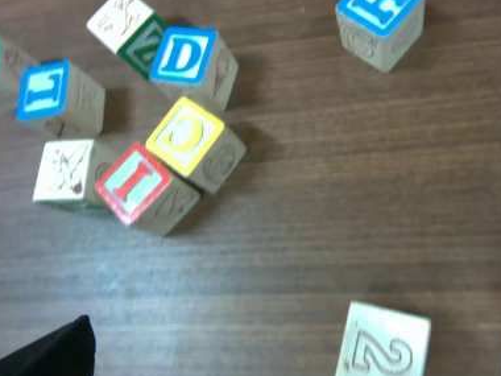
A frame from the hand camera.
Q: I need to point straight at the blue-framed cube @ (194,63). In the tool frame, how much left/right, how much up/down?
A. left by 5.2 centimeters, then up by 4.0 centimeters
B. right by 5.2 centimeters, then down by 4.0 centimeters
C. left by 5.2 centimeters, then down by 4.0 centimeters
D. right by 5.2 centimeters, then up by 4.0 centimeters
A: A
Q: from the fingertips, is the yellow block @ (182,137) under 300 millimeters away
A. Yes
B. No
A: A
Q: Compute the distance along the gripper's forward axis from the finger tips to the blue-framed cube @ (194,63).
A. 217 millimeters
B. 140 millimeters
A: B
